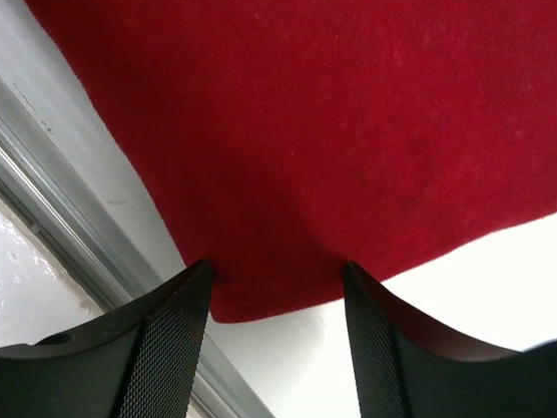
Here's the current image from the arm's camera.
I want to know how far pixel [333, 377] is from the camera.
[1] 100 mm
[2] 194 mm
2
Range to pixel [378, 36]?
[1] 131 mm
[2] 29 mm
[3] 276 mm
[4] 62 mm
1
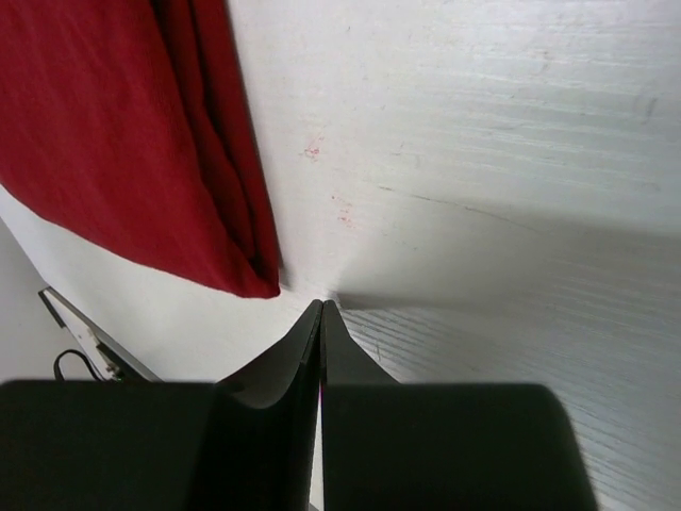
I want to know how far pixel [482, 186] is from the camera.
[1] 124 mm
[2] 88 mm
2
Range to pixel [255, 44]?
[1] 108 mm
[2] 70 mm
1
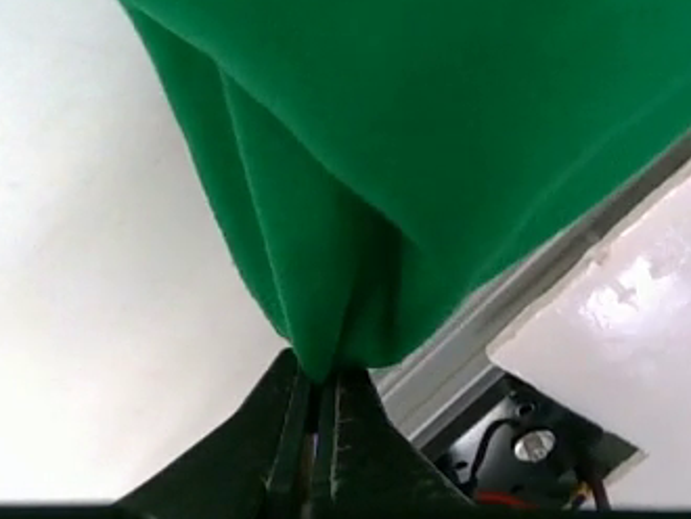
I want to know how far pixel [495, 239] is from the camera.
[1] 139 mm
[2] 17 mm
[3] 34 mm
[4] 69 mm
1
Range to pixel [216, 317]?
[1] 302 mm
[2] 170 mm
1
